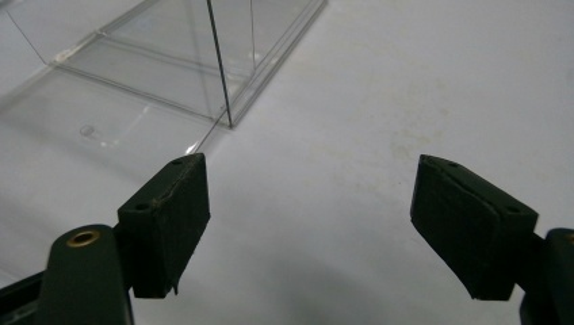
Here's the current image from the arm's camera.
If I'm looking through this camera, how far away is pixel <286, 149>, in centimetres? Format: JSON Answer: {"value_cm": 17.4}
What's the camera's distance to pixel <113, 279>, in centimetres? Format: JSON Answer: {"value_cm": 5.1}
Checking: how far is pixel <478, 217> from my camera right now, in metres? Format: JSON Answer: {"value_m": 0.071}
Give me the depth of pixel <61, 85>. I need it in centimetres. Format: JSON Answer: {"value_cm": 20.1}
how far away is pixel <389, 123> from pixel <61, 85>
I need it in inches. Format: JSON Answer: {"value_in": 8.8}
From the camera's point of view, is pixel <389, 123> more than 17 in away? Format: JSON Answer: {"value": false}
